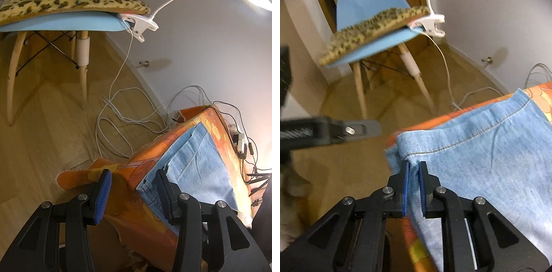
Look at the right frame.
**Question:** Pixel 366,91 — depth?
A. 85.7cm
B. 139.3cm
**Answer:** A. 85.7cm

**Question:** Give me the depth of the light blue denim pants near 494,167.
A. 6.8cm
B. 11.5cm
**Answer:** B. 11.5cm

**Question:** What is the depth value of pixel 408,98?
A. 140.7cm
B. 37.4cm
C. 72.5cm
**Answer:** C. 72.5cm

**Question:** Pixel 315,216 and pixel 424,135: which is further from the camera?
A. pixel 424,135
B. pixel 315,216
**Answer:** B. pixel 315,216

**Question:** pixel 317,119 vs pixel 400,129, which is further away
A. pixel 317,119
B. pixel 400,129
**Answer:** B. pixel 400,129

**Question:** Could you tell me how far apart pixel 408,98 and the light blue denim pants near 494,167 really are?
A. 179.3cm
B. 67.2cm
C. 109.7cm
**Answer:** B. 67.2cm

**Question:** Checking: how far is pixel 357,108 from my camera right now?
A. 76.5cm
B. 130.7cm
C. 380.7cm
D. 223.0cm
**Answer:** A. 76.5cm

